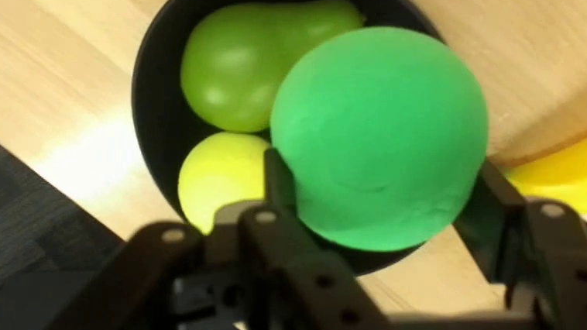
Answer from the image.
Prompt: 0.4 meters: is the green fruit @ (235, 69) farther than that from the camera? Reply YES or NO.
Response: NO

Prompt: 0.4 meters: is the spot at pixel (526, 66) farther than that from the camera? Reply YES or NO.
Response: NO

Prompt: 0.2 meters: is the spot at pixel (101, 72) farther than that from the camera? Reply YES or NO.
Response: YES

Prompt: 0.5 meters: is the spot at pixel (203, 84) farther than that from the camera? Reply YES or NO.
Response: NO

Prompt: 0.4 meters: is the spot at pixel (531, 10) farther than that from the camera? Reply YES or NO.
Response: NO

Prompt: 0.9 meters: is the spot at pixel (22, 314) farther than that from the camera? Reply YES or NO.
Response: YES

